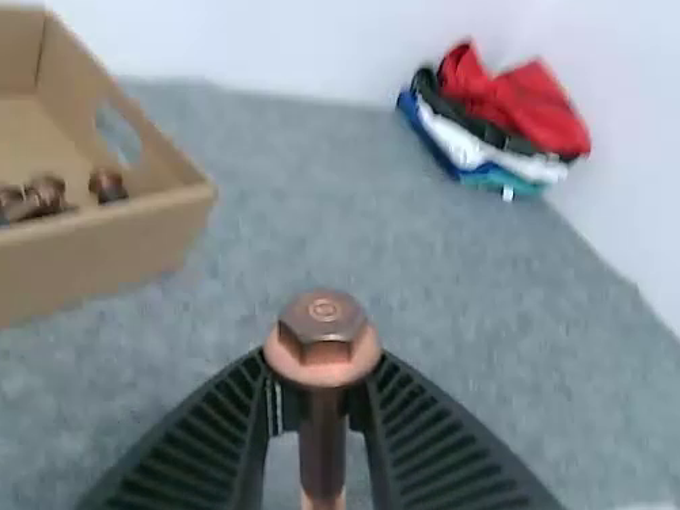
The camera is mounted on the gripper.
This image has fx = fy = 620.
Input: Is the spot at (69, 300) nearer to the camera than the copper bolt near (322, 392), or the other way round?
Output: copper bolt near (322, 392)
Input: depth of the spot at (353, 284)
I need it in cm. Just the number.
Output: 37.2
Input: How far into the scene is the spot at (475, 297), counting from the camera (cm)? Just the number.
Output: 44.0
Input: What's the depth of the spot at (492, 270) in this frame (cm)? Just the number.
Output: 47.0
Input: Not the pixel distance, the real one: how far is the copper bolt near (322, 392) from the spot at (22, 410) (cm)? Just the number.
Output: 16.9
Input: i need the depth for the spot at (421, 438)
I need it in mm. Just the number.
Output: 94
